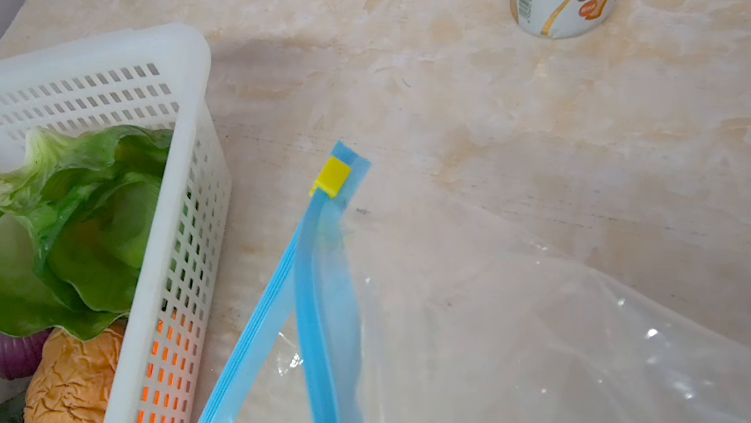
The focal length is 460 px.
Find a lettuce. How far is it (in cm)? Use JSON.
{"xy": [45, 250], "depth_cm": 22.8}
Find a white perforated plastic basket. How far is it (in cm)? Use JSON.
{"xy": [131, 77], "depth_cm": 29.9}
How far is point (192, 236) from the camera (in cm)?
26.6
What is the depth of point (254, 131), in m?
0.368
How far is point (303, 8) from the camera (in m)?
0.403
